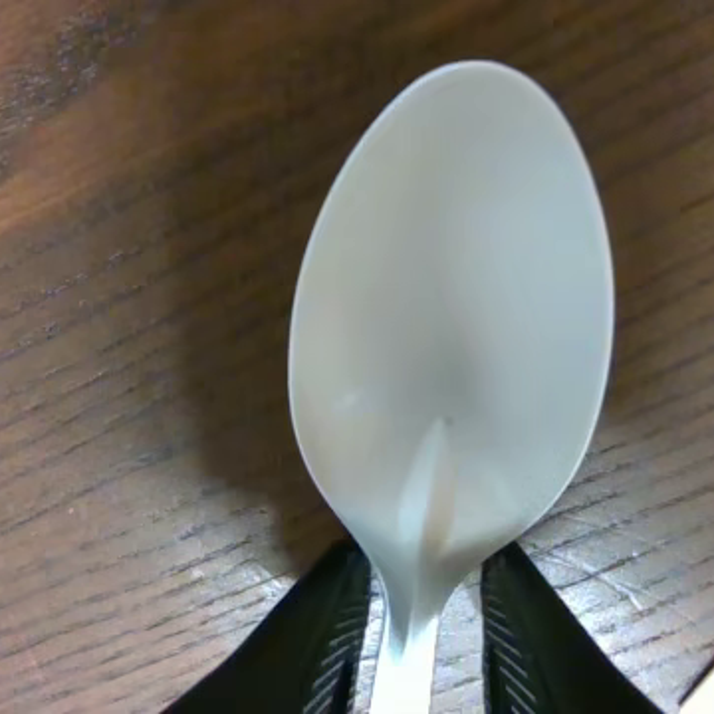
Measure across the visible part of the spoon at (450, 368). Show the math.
Real size ~ 6.9 cm
Edges: (450, 64), (450, 592)
Size in the image = 592 - 64 = 528 px
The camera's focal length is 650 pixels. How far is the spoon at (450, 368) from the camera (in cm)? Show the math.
Distance from the camera = focal length * real size / size in the image = 650 * 6.9 / 528 = 8.5 cm
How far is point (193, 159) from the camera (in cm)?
7.9
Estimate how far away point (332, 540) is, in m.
0.093
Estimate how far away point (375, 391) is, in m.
0.083
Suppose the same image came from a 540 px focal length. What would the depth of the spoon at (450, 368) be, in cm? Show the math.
Distance from the camera = focal length * real size / size in the image = 540 * 6.9 / 528 = 7.1 cm
